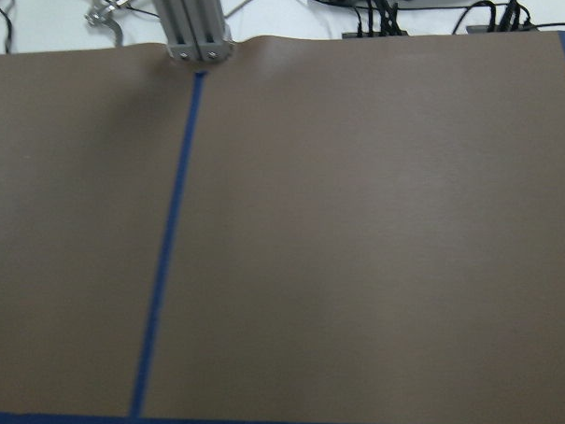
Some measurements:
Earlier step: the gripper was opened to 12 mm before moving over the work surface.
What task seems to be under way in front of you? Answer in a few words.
No clear task is visible.
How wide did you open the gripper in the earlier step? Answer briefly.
12 mm
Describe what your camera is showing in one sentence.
A mostly bare brown tabletop marked with blue lines, with a metal post at its far edge and dark cables against a white background behind it.
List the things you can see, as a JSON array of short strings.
["brown tabletop", "blue lines", "metal post", "black cables"]
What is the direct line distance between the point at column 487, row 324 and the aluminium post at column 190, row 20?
40 centimetres.
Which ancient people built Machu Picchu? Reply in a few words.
The Inca
